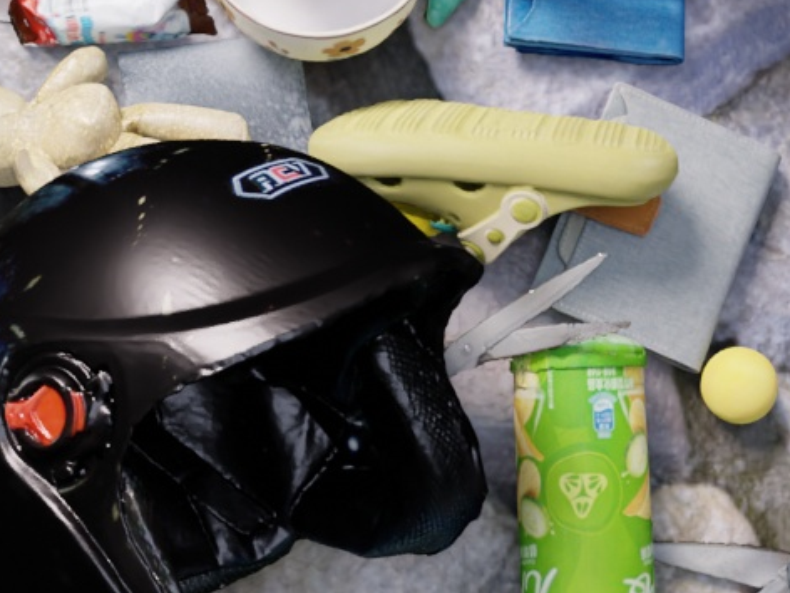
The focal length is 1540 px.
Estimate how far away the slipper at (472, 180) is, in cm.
78.1
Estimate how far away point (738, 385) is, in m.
0.793
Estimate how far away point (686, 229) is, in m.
0.806
